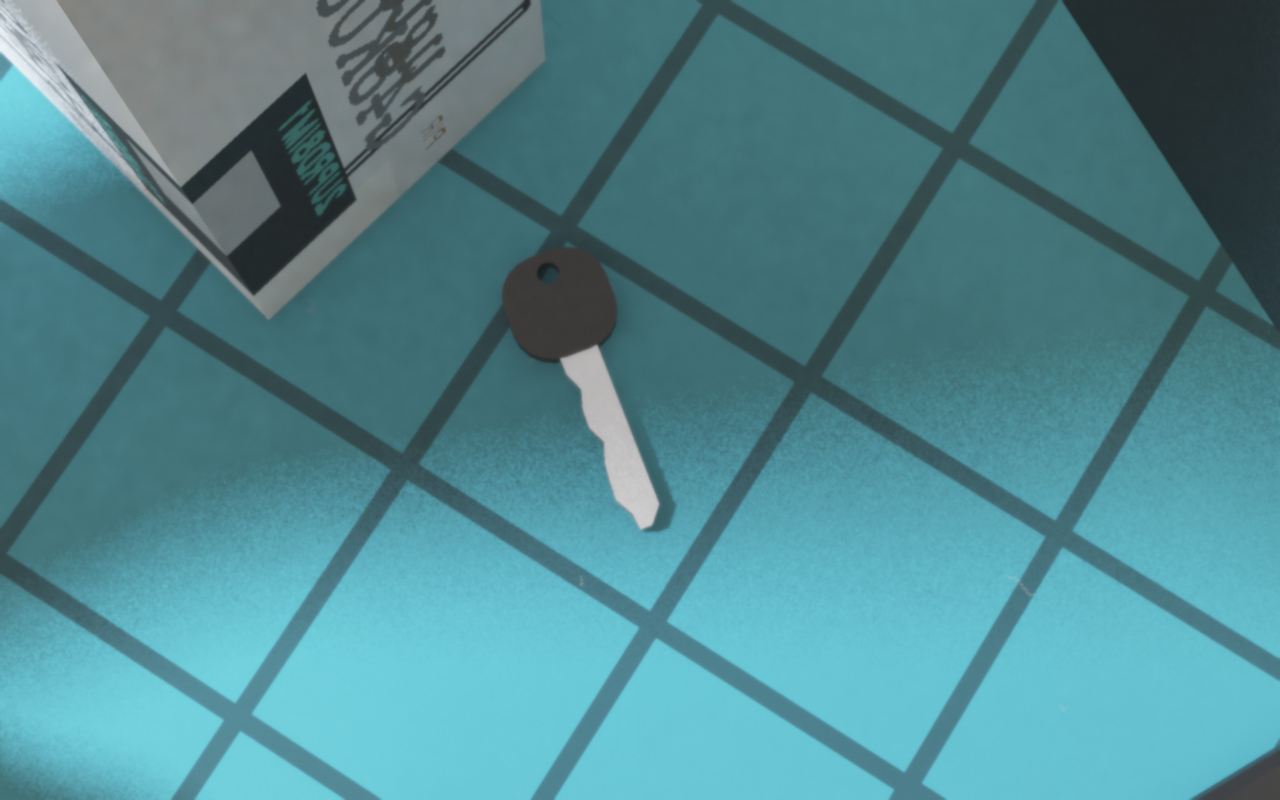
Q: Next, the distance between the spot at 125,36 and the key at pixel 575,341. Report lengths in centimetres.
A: approximately 13.6 centimetres
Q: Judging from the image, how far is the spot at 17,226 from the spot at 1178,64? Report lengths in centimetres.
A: approximately 21.3 centimetres
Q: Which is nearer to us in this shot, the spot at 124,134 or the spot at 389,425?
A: the spot at 124,134
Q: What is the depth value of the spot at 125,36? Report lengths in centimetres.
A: approximately 25.2 centimetres
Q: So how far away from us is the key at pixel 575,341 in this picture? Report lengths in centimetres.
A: approximately 37.4 centimetres
